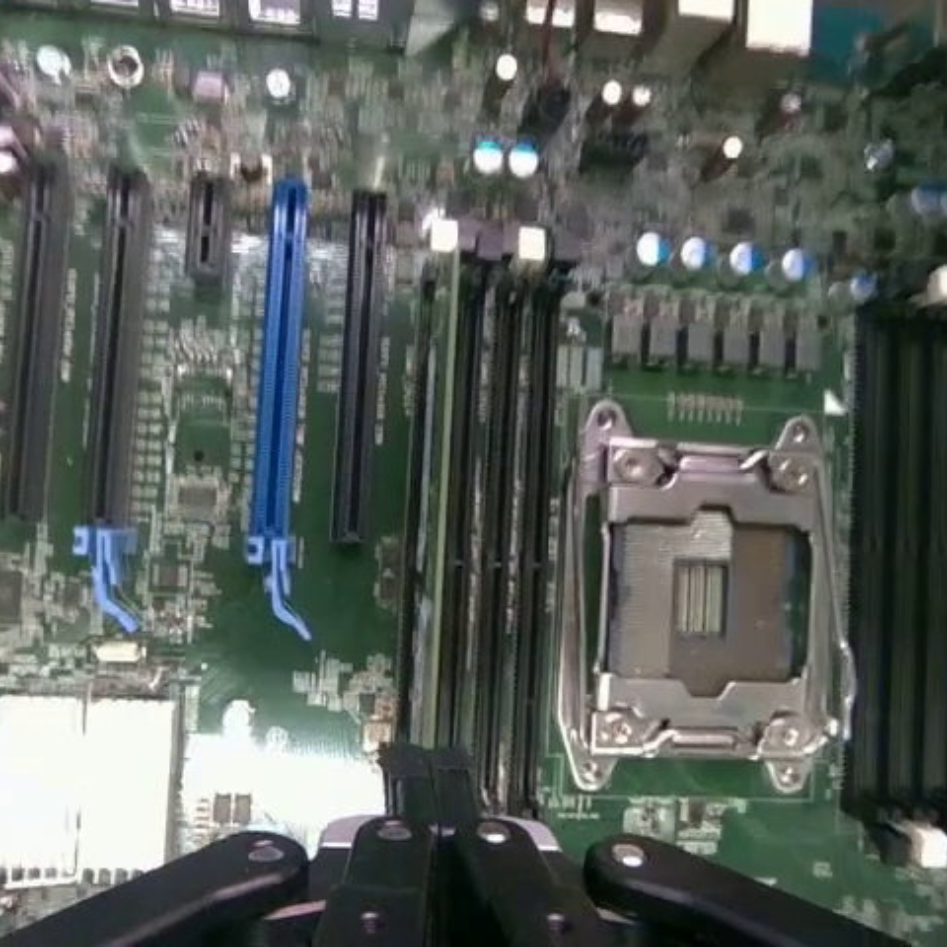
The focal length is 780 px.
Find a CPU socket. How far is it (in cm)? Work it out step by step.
Pixel: (703, 636)
Edges: (704, 759), (710, 445)
Size in the image = sqrt((710 - 704)**2 + (759 - 445)**2) = 314 px
Physical size ~ 8.4 cm
Distance = focal length * physical size / size in the image = 780 * 8.4 / 314 = 20.9 cm
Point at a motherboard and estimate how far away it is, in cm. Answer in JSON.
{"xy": [506, 383], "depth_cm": 20.5}
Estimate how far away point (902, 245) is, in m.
0.22
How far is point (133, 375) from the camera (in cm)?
19.7
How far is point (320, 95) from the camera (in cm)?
20.7
